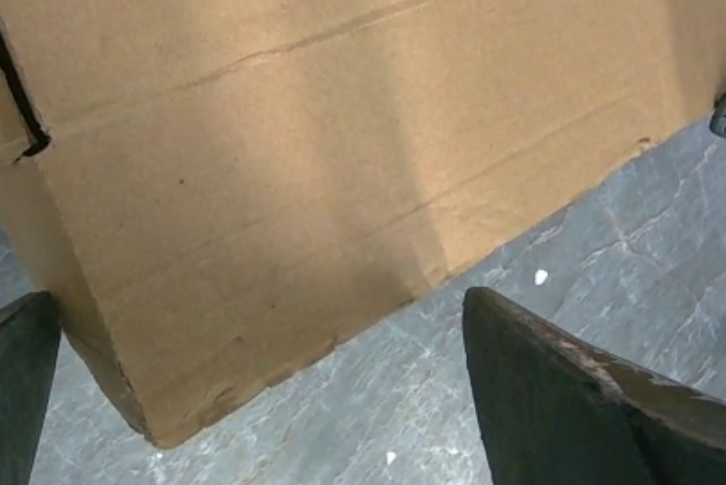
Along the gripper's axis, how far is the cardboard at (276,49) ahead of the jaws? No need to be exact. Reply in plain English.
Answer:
1 in in the pointing direction.
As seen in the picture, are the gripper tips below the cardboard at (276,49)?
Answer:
Yes.
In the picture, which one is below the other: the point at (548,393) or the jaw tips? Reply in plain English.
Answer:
In the picture, the point at (548,393) is below the jaw tips.
